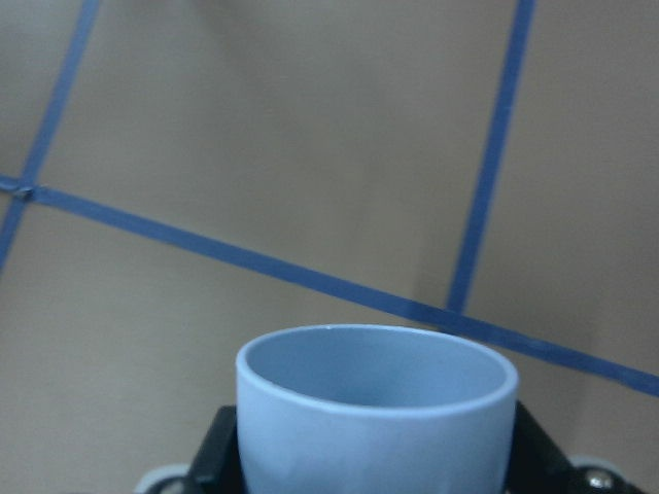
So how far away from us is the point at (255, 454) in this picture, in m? ~0.119 meters
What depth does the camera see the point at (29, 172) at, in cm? ~26.9 centimeters
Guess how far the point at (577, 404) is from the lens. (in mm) ~237 millimeters
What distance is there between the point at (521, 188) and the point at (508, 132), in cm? ~3.2 centimeters
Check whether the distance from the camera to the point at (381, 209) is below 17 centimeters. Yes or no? no
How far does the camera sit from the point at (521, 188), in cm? ~25.2 centimeters
